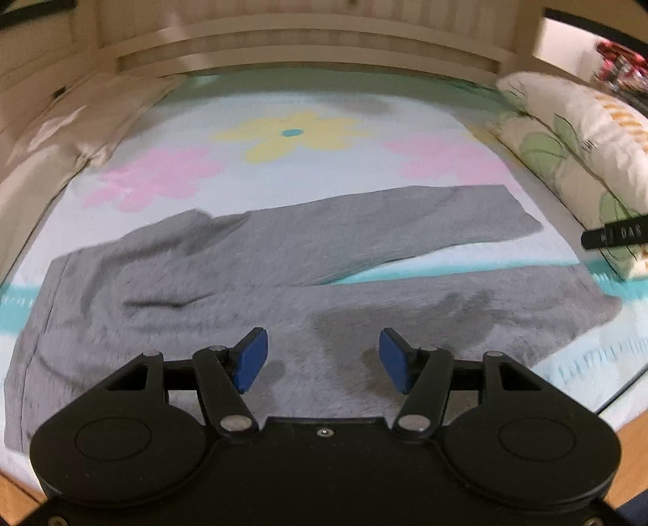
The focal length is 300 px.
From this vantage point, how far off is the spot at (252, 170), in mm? approximately 472 millimeters
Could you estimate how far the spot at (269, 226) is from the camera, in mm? approximately 358 millimeters
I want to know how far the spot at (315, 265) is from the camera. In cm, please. approximately 30.9 centimeters
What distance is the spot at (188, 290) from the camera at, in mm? approximately 275 millimeters
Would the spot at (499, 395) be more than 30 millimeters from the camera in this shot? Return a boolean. true
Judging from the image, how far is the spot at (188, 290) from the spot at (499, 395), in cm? approximately 28.0 centimeters
